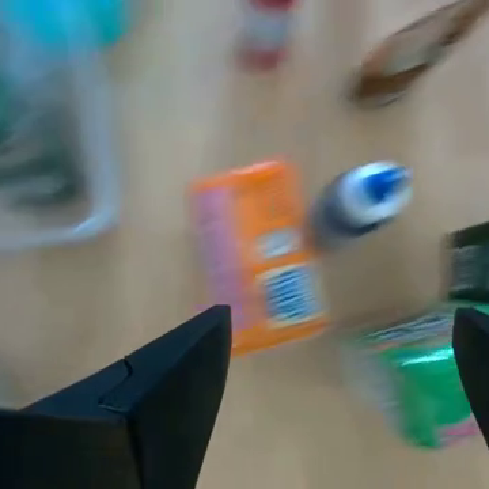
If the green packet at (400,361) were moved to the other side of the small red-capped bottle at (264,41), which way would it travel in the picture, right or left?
left
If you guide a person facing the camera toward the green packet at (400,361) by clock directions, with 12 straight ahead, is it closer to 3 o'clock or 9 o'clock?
9 o'clock
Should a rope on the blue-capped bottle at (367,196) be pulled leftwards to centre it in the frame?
yes
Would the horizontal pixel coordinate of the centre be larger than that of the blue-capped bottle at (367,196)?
no
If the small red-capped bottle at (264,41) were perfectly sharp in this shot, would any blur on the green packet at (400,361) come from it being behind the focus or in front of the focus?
in front of the focus
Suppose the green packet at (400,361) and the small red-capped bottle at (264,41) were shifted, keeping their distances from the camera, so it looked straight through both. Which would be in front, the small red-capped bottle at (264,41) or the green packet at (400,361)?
the green packet
